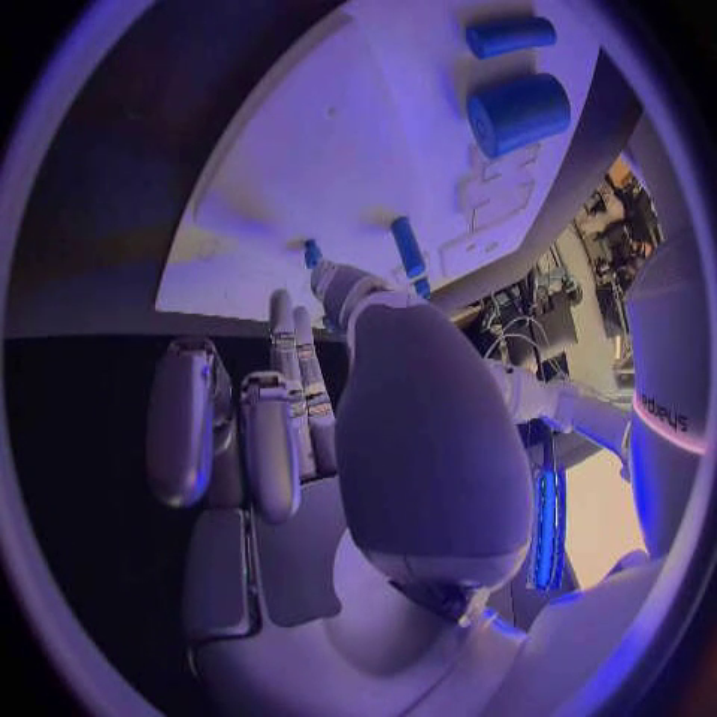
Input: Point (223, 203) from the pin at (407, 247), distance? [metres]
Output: 0.126 metres
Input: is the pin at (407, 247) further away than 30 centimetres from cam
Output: no
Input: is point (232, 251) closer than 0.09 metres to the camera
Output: no
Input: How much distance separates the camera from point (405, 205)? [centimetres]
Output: 14.6 centimetres
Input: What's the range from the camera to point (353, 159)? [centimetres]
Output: 9.8 centimetres
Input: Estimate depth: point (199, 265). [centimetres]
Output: 12.3 centimetres
